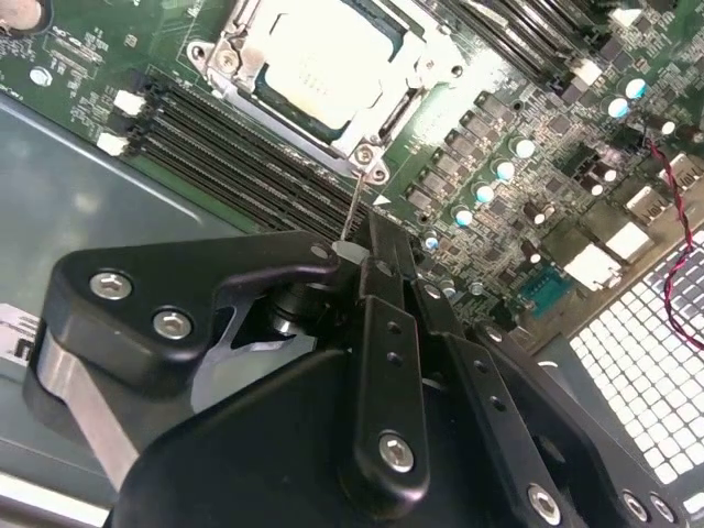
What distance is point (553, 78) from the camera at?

0.178 meters.

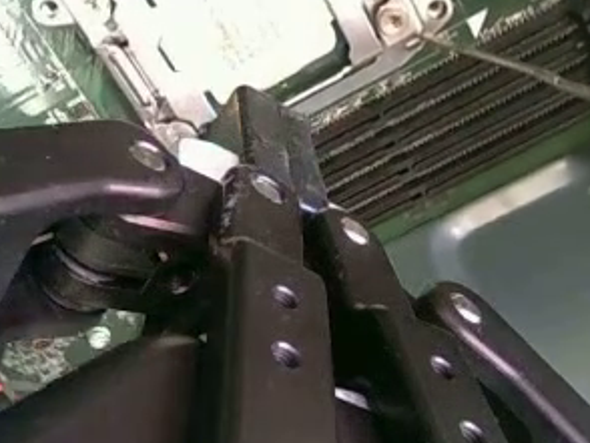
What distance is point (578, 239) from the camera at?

0.236 meters.

